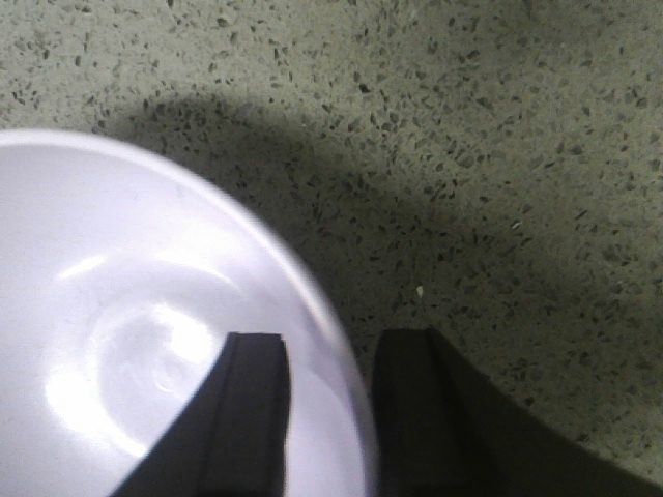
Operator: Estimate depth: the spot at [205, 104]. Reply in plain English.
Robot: From the lens, the spot at [205, 104] is about 144 millimeters away.
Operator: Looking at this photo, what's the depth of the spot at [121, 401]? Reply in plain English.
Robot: Looking through the camera, the spot at [121, 401] is about 145 millimeters away.
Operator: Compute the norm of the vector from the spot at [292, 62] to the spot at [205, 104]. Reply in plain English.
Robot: The spot at [292, 62] and the spot at [205, 104] are 27 millimeters apart.
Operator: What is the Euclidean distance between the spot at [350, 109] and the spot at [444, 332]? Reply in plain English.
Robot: distance from the spot at [350, 109] to the spot at [444, 332] is roughly 67 millimeters
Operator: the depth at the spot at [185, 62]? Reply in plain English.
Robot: Judging by eye, the spot at [185, 62] is 143 millimeters from the camera.
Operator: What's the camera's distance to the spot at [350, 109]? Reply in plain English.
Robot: The spot at [350, 109] appears at a camera distance of 140 millimeters.
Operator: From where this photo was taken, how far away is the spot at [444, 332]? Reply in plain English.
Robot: The distance from the camera to the spot at [444, 332] is 143 millimeters.
